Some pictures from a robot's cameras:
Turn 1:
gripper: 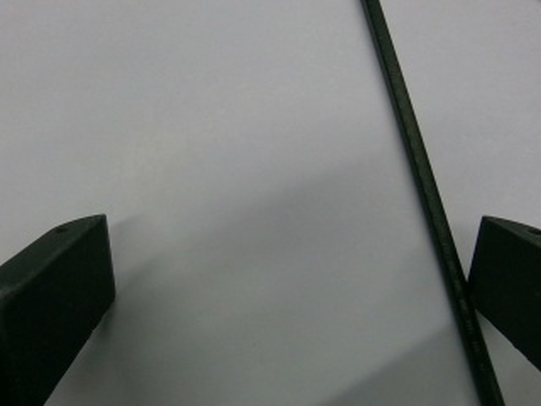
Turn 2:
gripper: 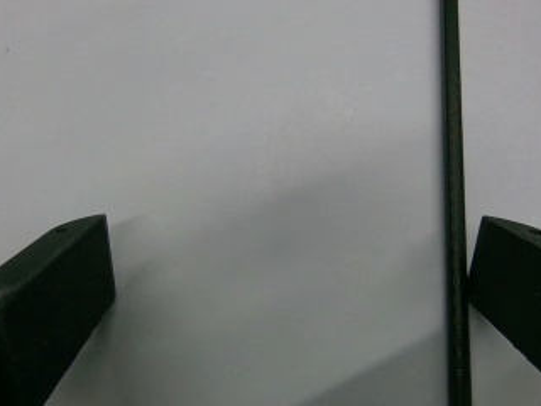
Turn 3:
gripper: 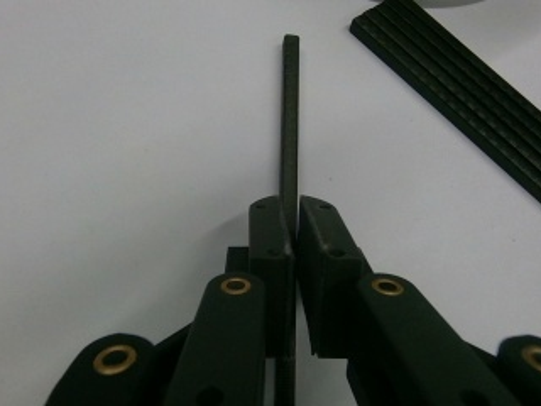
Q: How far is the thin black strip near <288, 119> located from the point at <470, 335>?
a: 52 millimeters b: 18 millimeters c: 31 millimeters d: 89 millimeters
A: d
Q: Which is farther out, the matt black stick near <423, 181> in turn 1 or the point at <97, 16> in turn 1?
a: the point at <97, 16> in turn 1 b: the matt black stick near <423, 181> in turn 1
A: a
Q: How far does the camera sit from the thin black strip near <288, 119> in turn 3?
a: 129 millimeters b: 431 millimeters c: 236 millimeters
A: a
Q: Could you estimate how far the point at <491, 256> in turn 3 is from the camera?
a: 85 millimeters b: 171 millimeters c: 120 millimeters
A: c
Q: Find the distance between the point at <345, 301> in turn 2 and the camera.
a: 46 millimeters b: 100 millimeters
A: b
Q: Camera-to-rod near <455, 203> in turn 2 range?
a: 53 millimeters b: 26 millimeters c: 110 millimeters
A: c
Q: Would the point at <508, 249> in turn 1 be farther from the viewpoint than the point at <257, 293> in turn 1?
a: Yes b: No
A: b
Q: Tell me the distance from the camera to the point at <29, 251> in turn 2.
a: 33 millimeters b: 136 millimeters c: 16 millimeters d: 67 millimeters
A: d
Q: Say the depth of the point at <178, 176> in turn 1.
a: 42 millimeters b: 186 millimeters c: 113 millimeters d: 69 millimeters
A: c
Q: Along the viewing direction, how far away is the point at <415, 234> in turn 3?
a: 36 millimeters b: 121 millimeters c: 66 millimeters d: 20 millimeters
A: b
